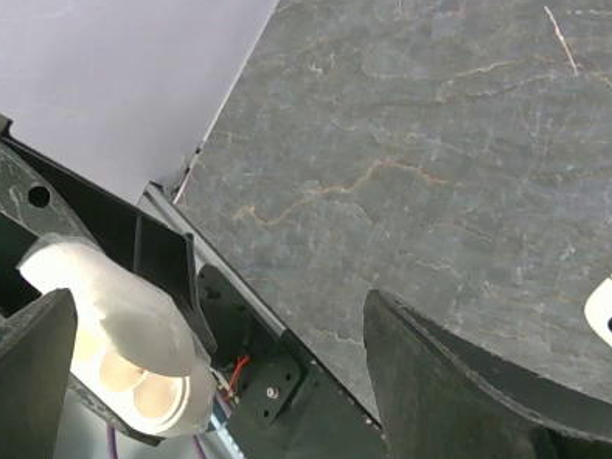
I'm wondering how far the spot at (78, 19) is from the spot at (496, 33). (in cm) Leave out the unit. 46.3
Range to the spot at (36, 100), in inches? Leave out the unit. 27.4
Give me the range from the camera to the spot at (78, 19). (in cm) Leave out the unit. 68.2
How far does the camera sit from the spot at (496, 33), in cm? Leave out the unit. 50.4
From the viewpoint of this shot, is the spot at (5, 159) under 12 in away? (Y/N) Y
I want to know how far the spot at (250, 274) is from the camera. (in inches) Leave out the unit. 24.7
